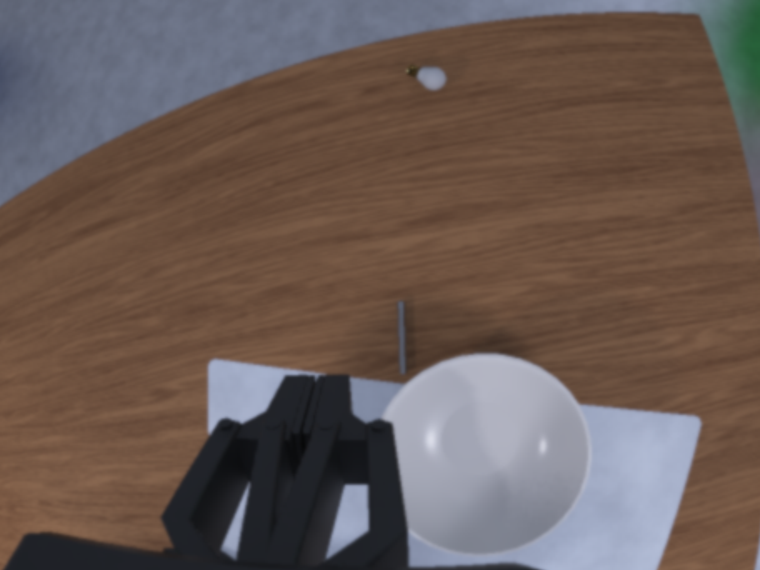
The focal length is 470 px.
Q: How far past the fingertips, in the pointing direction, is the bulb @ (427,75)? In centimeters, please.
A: 31.9 centimeters from the fingertips.
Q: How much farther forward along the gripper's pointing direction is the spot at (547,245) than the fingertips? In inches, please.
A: Roughly 10.7 inches ahead of the tips.
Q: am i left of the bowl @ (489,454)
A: yes
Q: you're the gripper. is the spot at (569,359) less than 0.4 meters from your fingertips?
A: yes
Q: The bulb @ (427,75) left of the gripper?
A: no
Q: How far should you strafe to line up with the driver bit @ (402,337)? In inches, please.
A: Should be 1.2 inches right.
